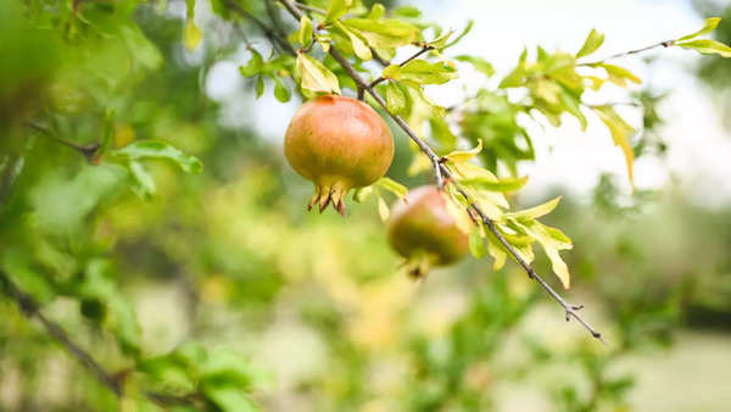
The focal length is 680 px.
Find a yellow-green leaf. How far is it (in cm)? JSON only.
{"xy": [619, 135], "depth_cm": 50.1}
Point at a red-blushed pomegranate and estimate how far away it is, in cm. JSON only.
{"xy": [338, 148], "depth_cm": 42.1}
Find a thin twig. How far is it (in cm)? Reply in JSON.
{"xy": [630, 53], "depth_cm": 46.3}
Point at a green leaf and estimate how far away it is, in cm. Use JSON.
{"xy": [158, 154], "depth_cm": 49.5}
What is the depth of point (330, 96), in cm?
43.6
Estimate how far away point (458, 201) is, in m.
0.410
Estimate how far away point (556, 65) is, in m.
0.521
